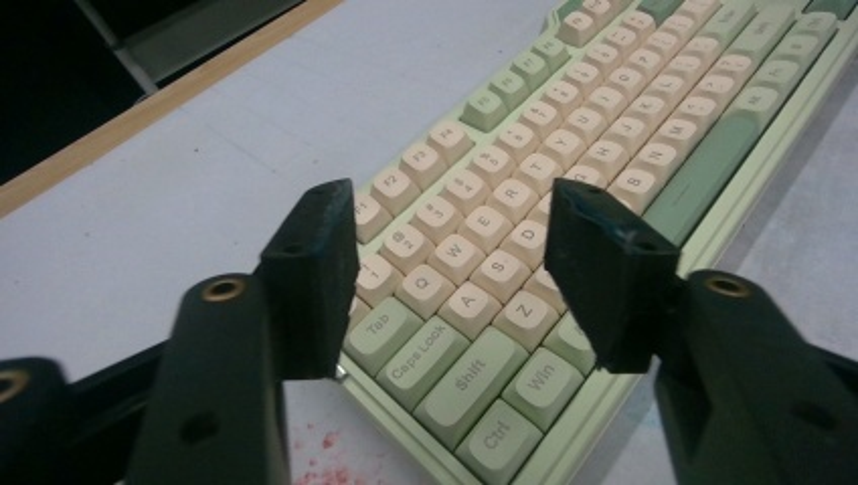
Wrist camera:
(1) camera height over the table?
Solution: roughly 17.1 cm
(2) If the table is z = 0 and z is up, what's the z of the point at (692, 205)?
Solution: roughly 2.8 cm
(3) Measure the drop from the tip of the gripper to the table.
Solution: roughly 9.0 cm
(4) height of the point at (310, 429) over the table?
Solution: roughly 0.0 cm
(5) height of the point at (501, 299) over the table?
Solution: roughly 2.6 cm
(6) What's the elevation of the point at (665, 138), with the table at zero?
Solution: roughly 2.9 cm
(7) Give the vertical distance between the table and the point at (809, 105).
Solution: roughly 2.0 cm
